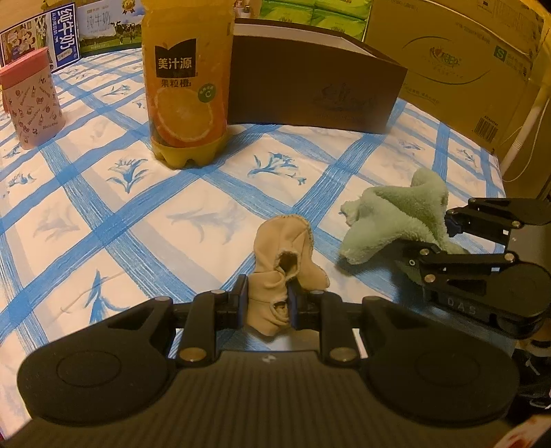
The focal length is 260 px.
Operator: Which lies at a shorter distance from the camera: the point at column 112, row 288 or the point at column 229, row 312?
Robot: The point at column 229, row 312, I think.
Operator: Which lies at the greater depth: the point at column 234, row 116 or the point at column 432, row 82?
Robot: Probably the point at column 432, row 82.
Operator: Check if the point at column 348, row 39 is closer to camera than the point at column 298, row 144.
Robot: no
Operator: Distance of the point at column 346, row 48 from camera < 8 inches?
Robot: no
